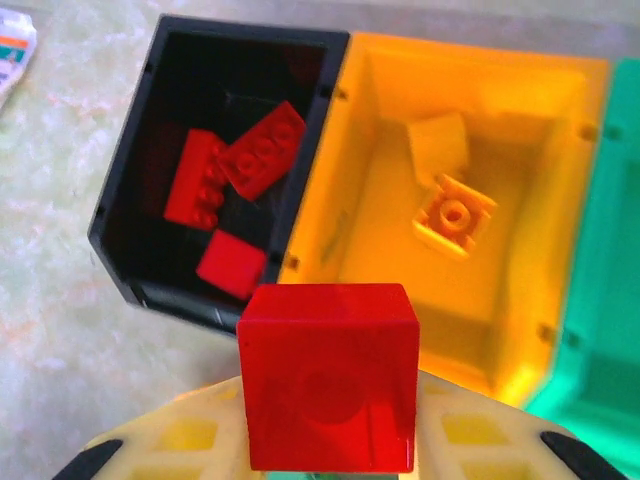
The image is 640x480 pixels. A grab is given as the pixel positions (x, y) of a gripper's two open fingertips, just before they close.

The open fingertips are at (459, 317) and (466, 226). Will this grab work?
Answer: No

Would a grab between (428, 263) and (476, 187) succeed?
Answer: Yes

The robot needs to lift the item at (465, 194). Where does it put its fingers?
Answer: [[405, 276], [487, 168]]

